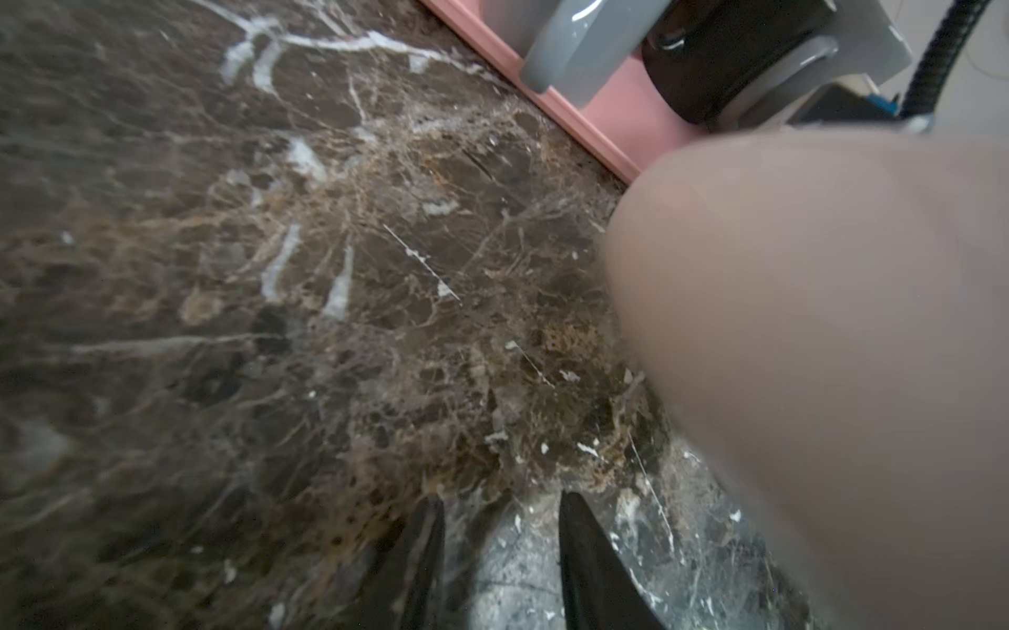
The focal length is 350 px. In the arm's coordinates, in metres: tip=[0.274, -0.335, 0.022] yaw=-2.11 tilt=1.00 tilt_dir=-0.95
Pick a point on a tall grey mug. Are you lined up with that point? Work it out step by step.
Tall grey mug: at (576, 38)
Where the gripper would land if it went straight down: (472, 515)
Offset right in the image ≈ 0.018 m
Offset up in the image ≈ 0.161 m
Image right, in the arm's axes = (cos(yaw), sin(yaw)) = (cos(-2.11), sin(-2.11)) = (-0.513, -0.858)
Image up, in the arm's axes = (-sin(yaw), cos(yaw)) = (0.858, -0.513)
Move = offset right * image right + offset up * image up = 0.018 * (-0.513, -0.858) + 0.161 * (0.858, -0.513) = (0.129, -0.098) m
Target = tip + move = (0.274, -0.335) + (0.129, -0.098) = (0.403, -0.433) m
Distance to move = sqrt(0.129^2 + (-0.098)^2) = 0.162 m
Lined up (within 0.02 m)? 0.162 >= 0.02, so no
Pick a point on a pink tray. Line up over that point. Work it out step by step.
Pink tray: at (628, 127)
Where the gripper would land if it went straight down: (472, 515)
Offset right in the image ≈ 0.109 m
Offset up in the image ≈ 0.212 m
Image right, in the arm's axes = (cos(yaw), sin(yaw)) = (cos(-2.11), sin(-2.11)) = (-0.513, -0.858)
Image up, in the arm's axes = (-sin(yaw), cos(yaw)) = (0.858, -0.513)
Move = offset right * image right + offset up * image up = 0.109 * (-0.513, -0.858) + 0.212 * (0.858, -0.513) = (0.126, -0.202) m
Target = tip + move = (0.274, -0.335) + (0.126, -0.202) = (0.400, -0.537) m
Distance to move = sqrt(0.126^2 + (-0.202)^2) = 0.238 m
Lined up to begin with (within 0.02 m)? 0.238 >= 0.02, so no
